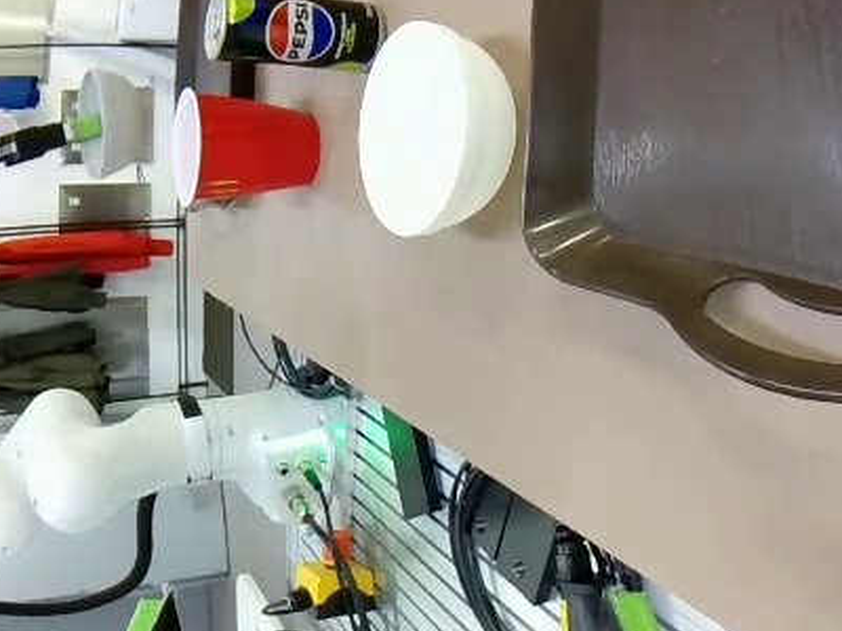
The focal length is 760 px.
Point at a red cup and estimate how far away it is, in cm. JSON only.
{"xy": [236, 148], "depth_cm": 56.1}
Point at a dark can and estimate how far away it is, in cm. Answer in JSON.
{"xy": [259, 26], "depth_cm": 44.8}
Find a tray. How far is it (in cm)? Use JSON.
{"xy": [788, 72], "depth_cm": 22.4}
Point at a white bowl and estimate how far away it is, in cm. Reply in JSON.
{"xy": [438, 106], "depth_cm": 34.8}
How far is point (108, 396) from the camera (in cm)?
399.8
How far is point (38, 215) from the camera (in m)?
3.628
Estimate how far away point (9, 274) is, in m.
3.584
